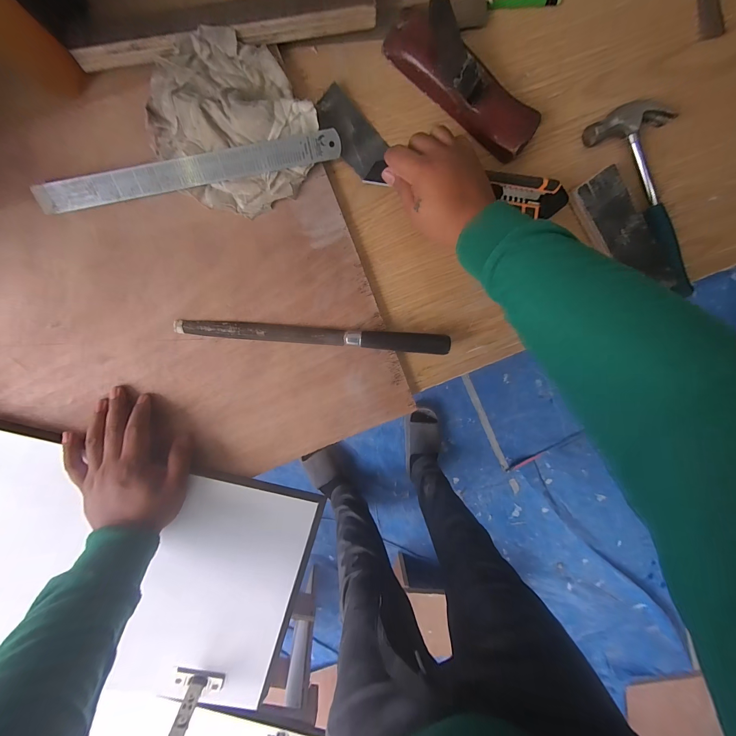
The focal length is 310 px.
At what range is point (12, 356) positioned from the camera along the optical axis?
36.1cm

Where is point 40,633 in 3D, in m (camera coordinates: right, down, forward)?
(-0.265, 0.214, 0.253)

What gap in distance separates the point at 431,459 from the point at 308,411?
73.9 cm

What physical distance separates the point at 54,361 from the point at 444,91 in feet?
1.791

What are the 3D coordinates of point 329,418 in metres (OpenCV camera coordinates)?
(-0.050, 0.066, 0.403)

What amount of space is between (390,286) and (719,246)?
46.1 centimetres

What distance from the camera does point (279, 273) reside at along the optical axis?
1.233ft

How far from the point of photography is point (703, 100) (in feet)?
1.301

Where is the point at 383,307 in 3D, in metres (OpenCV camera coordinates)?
(0.019, -0.078, 0.402)

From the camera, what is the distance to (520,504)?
44.70 inches

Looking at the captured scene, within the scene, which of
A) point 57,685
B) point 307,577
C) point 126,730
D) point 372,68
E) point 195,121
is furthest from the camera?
point 307,577

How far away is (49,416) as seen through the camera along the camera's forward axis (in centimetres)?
38.0

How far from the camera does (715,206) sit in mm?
420

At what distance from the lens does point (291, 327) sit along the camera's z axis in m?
0.383

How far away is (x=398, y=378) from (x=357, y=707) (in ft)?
1.555

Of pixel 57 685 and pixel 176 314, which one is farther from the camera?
pixel 176 314

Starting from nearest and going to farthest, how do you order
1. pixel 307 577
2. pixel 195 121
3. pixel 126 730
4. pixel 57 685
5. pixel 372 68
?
pixel 57 685
pixel 195 121
pixel 372 68
pixel 126 730
pixel 307 577

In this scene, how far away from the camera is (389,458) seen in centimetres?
108.7

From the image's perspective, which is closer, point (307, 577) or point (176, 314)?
point (176, 314)

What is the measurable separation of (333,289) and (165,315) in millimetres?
200

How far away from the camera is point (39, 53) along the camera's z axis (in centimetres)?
30.2

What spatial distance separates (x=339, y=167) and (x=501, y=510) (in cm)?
118.7

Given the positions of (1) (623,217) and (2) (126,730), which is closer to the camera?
(1) (623,217)
